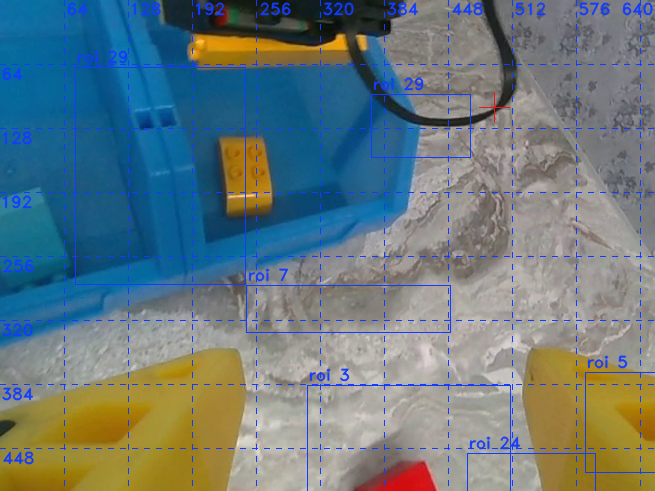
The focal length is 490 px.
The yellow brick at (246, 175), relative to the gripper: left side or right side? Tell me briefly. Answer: The yellow brick at (246, 175)? left.
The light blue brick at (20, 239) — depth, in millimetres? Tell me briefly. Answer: It's about 263 mm away.
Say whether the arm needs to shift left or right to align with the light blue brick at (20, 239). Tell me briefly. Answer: Going by the photo, left.
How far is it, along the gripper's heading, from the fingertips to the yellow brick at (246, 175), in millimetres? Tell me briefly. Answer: 251 mm or so.
